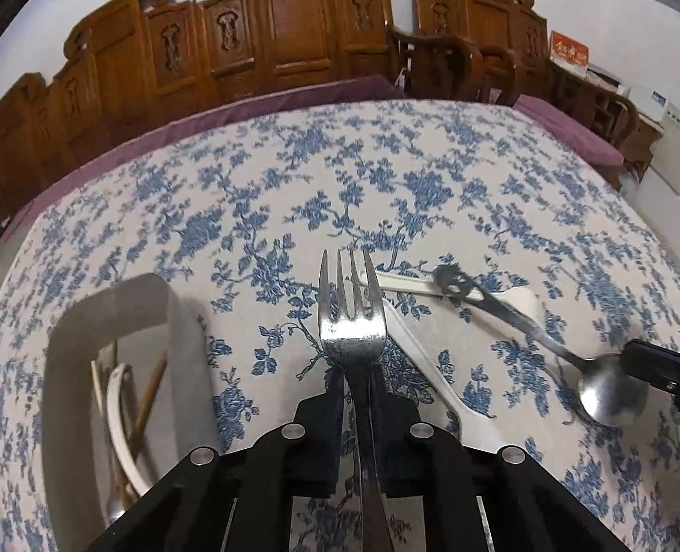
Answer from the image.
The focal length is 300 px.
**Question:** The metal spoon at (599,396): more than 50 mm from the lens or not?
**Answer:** Yes

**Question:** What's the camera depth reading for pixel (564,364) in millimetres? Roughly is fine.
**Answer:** The camera is 161 mm from pixel (564,364).

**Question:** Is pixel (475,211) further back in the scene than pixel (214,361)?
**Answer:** Yes

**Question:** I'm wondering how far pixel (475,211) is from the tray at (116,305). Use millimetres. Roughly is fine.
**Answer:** I'd say 316 mm.

